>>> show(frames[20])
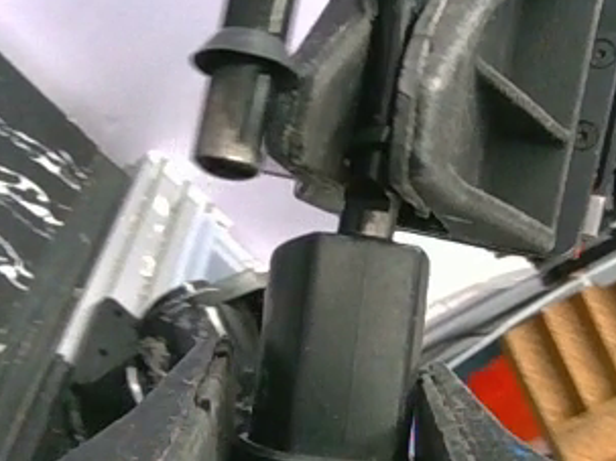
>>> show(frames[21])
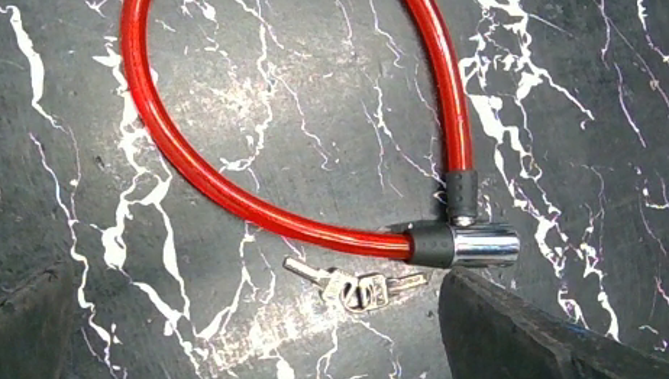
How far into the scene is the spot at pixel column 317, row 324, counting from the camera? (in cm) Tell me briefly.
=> 33.4 cm from the camera.
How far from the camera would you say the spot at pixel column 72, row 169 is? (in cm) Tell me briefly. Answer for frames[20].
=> Maybe 67.1 cm.
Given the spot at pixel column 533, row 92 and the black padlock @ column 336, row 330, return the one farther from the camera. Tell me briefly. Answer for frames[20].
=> Probably the spot at pixel column 533, row 92.
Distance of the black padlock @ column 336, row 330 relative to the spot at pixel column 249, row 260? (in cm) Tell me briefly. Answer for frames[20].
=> Just about 68.6 cm.
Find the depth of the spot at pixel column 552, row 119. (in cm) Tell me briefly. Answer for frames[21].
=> Estimated at 38.1 cm.
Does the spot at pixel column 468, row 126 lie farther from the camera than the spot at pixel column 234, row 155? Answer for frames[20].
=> Yes.
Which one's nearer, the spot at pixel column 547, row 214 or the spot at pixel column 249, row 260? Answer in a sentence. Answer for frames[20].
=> The spot at pixel column 547, row 214 is closer.
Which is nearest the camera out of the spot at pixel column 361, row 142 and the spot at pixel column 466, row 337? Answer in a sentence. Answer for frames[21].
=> The spot at pixel column 466, row 337 is nearer.
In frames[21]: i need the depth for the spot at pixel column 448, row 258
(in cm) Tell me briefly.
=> Looks like 33.3 cm.
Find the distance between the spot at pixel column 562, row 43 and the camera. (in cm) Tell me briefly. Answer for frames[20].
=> Looks like 18.4 cm.
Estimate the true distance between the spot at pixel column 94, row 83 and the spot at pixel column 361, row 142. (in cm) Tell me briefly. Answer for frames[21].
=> About 14.3 cm, straight-line.
